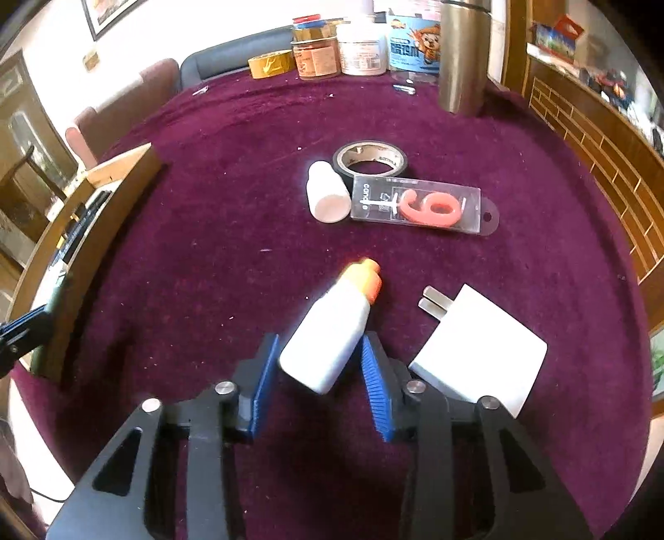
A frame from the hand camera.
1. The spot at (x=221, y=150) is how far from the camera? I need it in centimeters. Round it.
26
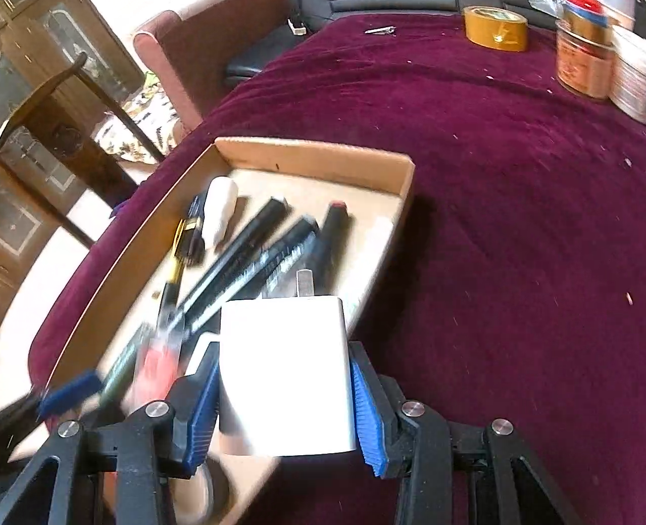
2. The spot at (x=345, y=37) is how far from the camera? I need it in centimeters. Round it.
44
